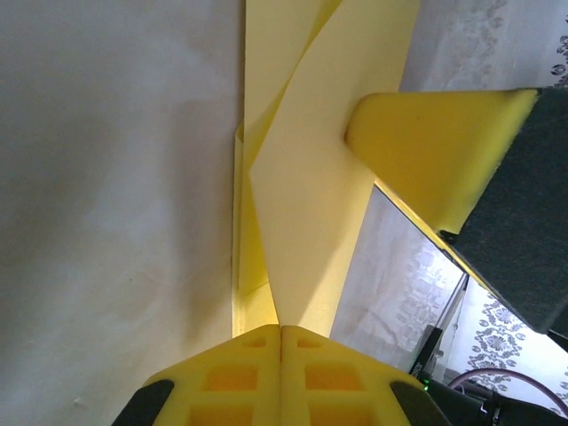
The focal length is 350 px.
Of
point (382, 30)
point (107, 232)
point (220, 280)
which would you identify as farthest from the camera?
point (382, 30)

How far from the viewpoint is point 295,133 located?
0.093 metres

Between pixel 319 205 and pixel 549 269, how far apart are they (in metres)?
0.060

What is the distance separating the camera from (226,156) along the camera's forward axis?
0.079 m

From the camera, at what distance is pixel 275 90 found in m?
0.084

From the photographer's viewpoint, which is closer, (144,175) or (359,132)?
(144,175)

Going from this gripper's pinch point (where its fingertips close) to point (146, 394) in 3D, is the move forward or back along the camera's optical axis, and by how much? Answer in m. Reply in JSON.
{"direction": "back", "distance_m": 0.034}

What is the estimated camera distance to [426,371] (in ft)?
1.297

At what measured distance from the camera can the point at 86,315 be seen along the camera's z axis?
2.41 inches

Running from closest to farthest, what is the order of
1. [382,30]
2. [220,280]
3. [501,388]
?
[220,280], [382,30], [501,388]

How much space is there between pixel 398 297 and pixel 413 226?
0.052 m

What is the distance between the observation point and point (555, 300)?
77mm

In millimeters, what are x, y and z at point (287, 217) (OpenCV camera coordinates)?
(3, 1, 100)

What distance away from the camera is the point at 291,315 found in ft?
0.378

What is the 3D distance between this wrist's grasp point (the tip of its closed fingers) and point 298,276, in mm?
24

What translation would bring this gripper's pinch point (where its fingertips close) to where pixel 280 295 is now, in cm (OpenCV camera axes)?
(0.0, -1.0, 1.3)

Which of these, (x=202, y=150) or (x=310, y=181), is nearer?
(x=202, y=150)

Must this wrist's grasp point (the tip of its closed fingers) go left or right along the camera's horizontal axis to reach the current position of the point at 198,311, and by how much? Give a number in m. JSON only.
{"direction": "left", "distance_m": 0.020}

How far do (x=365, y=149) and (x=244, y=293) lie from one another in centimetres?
5.1

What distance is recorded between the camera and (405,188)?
0.270 ft

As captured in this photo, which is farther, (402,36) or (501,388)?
(501,388)

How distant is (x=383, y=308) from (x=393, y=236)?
5.1cm

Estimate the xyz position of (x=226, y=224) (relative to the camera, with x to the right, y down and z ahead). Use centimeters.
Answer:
(-1.2, 0.2, 8.5)

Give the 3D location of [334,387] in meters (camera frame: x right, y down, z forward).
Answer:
(0.012, 0.036, 0.073)

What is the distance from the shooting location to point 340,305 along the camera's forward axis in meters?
0.156

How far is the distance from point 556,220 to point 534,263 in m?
0.010

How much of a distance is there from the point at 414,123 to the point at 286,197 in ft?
0.122
